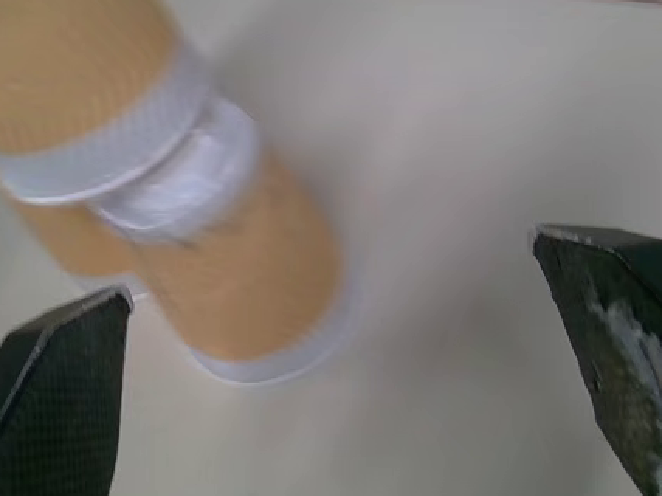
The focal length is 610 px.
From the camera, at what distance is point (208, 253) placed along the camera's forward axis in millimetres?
162

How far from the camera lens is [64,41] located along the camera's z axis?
0.130 meters

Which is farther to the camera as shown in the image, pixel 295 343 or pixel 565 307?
pixel 295 343

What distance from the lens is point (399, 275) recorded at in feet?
0.699

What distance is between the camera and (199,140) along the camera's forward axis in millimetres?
150

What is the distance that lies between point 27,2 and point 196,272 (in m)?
0.077

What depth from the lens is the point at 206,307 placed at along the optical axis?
17.7 cm

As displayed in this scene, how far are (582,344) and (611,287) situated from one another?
1.4 cm

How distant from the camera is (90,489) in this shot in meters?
0.076

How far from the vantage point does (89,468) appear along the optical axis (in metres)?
0.076

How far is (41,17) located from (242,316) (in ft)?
0.317

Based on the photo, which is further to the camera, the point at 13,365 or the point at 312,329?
the point at 312,329

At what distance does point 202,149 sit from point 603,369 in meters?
0.103

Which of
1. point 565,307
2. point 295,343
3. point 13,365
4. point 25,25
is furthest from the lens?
point 295,343

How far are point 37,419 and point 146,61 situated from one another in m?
0.099

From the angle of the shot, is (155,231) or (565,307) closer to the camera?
(565,307)

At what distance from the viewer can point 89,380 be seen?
0.265 feet

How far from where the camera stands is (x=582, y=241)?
0.085 meters

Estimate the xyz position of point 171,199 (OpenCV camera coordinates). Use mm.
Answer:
(-40, -12, 150)

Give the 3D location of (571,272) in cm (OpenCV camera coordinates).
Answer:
(3.4, 0.3, 9.0)

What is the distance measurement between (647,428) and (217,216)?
0.355 ft

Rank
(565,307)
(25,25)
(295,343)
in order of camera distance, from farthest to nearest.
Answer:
(295,343) → (25,25) → (565,307)

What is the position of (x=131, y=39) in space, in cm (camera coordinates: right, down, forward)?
(-4.7, -4.9, 13.9)
